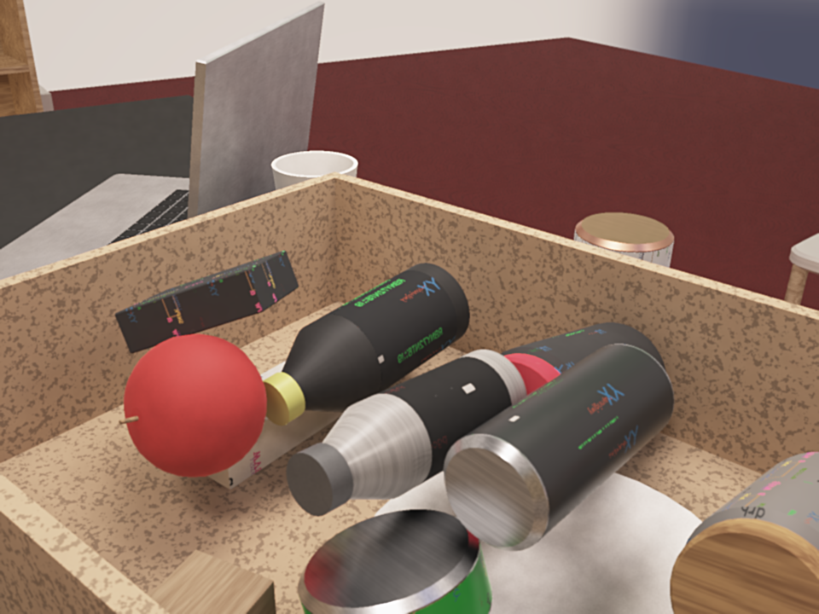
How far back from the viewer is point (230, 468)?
51.6 cm

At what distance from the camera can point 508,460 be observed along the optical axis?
338 mm

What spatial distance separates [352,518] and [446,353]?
20.9cm

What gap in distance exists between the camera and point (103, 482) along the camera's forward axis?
52.7 cm

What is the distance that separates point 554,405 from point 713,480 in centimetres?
22.3

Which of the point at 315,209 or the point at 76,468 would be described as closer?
the point at 76,468

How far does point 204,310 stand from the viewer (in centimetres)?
47.4

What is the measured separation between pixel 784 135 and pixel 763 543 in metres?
4.112

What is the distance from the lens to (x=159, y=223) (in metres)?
0.899

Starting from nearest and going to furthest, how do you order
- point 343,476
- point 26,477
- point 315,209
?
point 343,476
point 26,477
point 315,209

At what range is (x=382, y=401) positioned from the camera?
0.399 meters

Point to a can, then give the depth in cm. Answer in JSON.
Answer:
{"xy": [556, 446], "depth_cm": 35.0}

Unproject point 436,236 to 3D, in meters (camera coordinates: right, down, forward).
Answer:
(0.021, -0.055, 0.656)

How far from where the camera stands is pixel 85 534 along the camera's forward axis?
485mm

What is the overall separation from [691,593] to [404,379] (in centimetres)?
31.8

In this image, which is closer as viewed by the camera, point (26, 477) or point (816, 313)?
point (816, 313)

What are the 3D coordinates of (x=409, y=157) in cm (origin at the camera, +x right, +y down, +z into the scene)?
(-0.2, -64.0, 357.0)

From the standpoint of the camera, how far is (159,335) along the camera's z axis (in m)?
0.482
